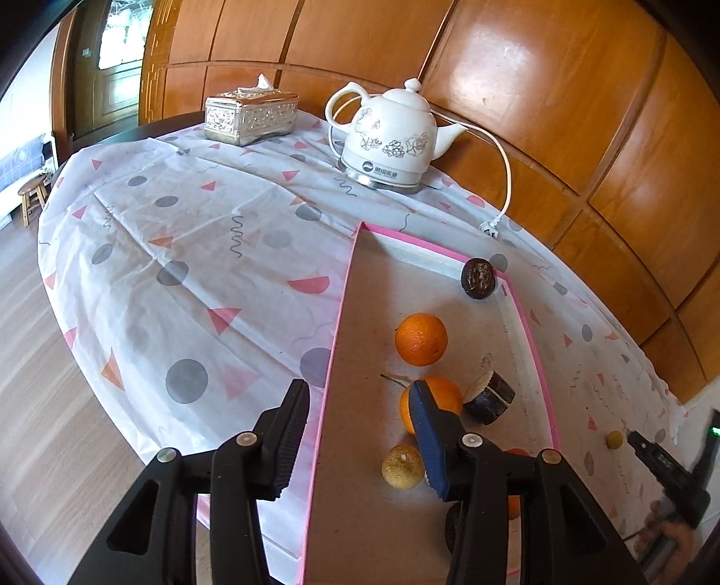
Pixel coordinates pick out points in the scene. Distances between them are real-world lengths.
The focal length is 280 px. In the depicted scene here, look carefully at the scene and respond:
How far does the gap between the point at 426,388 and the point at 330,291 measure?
0.149 metres

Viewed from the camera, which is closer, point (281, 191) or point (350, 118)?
point (281, 191)

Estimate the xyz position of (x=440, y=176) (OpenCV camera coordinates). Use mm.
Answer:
(163, -269, 480)

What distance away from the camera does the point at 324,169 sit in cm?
40.5

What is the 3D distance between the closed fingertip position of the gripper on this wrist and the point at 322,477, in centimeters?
6.4

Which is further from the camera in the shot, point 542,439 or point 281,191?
point 281,191

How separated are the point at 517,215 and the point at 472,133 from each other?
18.5 centimetres

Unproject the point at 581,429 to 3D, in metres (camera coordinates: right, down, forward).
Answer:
(0.262, 0.137, 0.224)

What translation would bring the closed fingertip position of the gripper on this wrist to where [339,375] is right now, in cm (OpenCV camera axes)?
(-1.2, 0.8, 5.5)

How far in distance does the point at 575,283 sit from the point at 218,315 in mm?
598

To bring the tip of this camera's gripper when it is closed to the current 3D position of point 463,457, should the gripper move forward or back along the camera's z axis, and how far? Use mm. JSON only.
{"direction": "back", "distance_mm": 60}

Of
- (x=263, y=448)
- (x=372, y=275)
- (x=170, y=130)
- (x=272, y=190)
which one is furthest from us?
(x=170, y=130)

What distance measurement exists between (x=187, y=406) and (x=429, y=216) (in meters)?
0.366

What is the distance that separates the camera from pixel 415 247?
283 mm

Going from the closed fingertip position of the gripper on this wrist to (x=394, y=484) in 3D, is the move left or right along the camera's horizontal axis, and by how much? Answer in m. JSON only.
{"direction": "right", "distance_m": 0.021}

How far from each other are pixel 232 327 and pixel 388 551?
0.595ft

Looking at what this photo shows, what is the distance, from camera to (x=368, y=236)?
27.5 centimetres

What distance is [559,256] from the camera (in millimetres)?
453

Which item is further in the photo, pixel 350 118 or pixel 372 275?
pixel 350 118

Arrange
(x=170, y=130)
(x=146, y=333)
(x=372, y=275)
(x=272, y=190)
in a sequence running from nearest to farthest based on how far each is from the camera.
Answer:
1. (x=146, y=333)
2. (x=372, y=275)
3. (x=272, y=190)
4. (x=170, y=130)

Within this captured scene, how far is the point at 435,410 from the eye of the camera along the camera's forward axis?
9.3cm

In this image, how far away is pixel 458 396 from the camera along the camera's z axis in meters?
0.159

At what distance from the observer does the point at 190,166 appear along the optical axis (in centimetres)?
32.5

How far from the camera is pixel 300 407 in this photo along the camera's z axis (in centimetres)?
10.0

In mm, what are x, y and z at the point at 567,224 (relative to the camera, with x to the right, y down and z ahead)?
(414, -175, 411)

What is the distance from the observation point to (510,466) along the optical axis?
0.212ft

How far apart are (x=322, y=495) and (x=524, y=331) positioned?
0.775 ft
